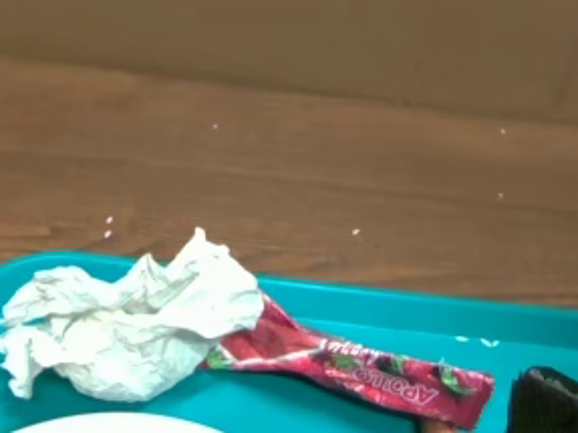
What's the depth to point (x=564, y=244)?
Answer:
approx. 19.1 in
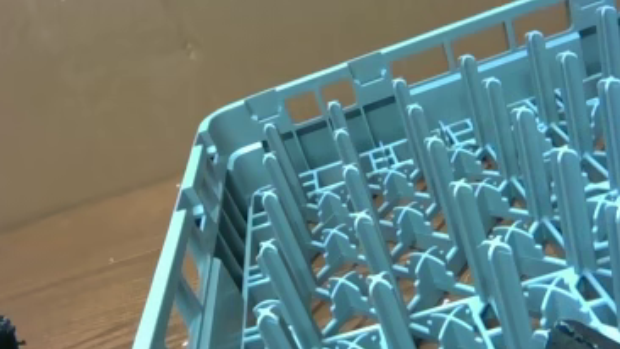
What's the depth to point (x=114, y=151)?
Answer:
approx. 25.4 in
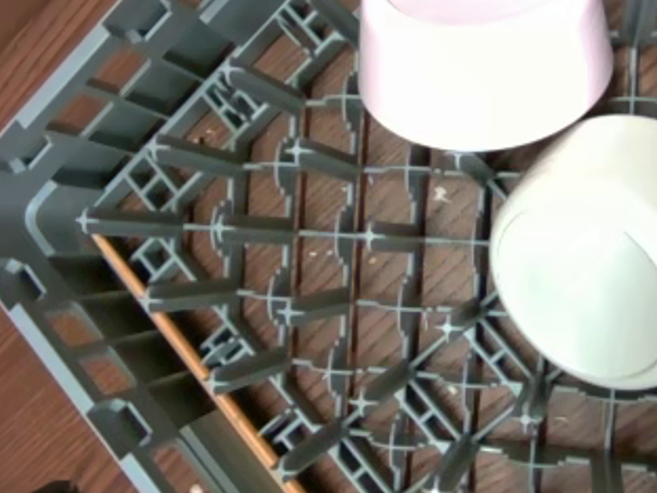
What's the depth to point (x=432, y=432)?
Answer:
approx. 14.7 in
